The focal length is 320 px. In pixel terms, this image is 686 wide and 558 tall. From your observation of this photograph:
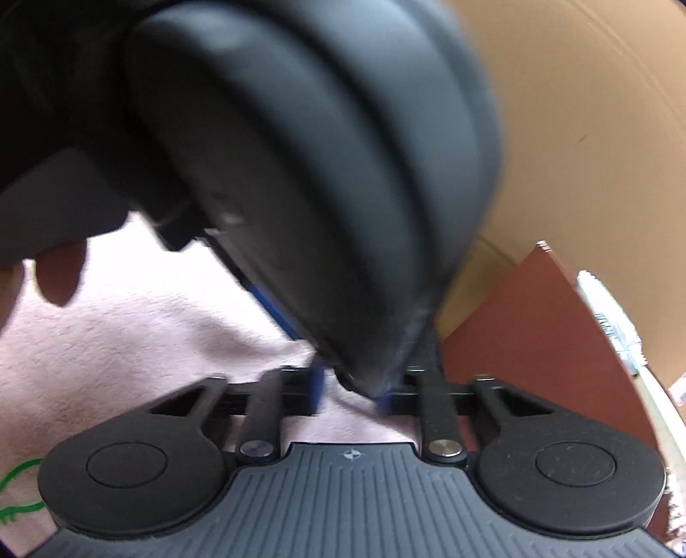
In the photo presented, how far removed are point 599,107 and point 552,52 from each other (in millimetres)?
65

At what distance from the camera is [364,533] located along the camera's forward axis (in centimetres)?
3.6

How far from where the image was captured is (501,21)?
19.4cm

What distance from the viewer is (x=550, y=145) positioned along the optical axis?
23.3 centimetres

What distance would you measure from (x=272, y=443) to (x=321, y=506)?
2.0 centimetres

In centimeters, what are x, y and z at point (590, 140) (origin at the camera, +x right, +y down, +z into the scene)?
(21.9, -12.7, 21.3)

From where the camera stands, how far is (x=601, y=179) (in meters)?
0.223

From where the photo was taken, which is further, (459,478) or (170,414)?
(170,414)

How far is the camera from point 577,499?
3.4 cm

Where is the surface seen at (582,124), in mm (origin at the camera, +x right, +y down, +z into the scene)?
(210, -140, 211)

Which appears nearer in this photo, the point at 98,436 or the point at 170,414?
the point at 98,436

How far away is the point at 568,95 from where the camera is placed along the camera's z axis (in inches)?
8.06

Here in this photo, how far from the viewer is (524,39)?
0.196 m

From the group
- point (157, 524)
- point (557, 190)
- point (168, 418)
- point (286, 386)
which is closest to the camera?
point (157, 524)

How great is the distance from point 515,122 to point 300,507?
30.5cm

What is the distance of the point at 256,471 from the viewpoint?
0.161 ft

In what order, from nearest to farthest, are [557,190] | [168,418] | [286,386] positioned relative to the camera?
1. [168,418]
2. [286,386]
3. [557,190]

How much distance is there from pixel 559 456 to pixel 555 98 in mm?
294

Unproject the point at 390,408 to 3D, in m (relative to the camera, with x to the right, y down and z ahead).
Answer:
(0.013, 0.041, 0.098)

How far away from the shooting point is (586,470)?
4.0 centimetres

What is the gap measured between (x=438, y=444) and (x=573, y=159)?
29.0cm

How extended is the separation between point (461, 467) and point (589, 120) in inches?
12.08
